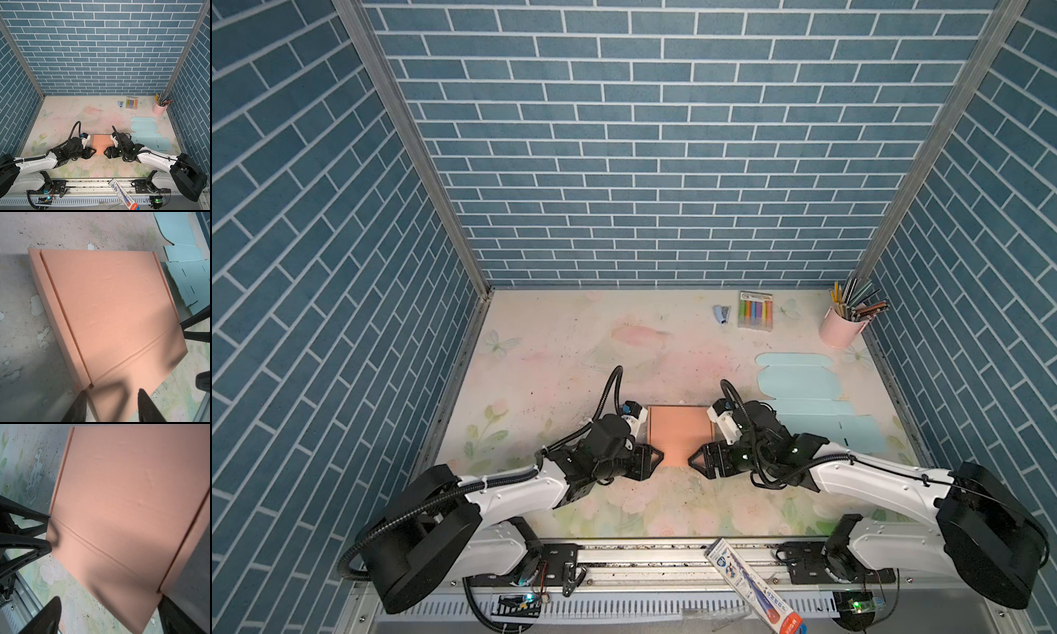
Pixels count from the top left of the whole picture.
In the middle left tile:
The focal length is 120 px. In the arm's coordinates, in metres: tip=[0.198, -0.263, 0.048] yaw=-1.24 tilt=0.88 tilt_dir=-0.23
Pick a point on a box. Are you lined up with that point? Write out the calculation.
Box: at (108, 306)
Spot straight below the gripper: (110, 395)
Offset right in the image ≈ -0.004 m
Offset up in the image ≈ 0.069 m
Image right, in the arm's axes = (cos(yaw), sin(yaw)) = (cos(-1.24), sin(-1.24)) = (0.325, -0.946)
Image up, in the arm's axes = (-sin(yaw), cos(yaw)) = (0.946, 0.325)
Move = offset right × image right + offset up × image up = -0.004 × (0.325, -0.946) + 0.069 × (0.946, 0.325) = (0.064, 0.026) m
New position = tip + move = (0.198, -0.263) + (0.064, 0.026) = (0.262, -0.237) m
Length of the move = √(0.064² + 0.026²) = 0.069 m
Lined up (within 0.02 m)? 0.069 ≥ 0.02, so no
